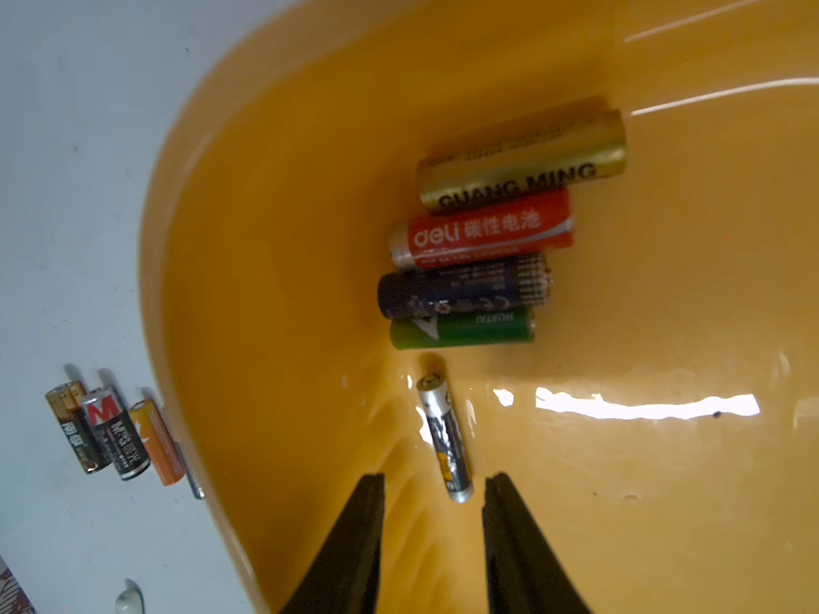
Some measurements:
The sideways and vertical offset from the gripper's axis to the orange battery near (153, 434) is 5.6 in to the left and 2.3 in down.
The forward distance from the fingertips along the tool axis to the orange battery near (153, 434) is 2.8 in.
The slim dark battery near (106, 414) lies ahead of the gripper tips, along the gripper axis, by 3.1 in.
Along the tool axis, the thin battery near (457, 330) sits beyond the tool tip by 0.9 in.
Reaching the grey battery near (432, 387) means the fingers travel 0.1 in to the left, 0.2 in up and 1.2 in forward.
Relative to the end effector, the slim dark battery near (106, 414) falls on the left.
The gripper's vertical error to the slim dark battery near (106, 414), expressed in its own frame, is 2.1 in down.
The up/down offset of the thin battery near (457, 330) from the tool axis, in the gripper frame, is 1.2 in up.
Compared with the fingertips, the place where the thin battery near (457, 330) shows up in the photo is higher.
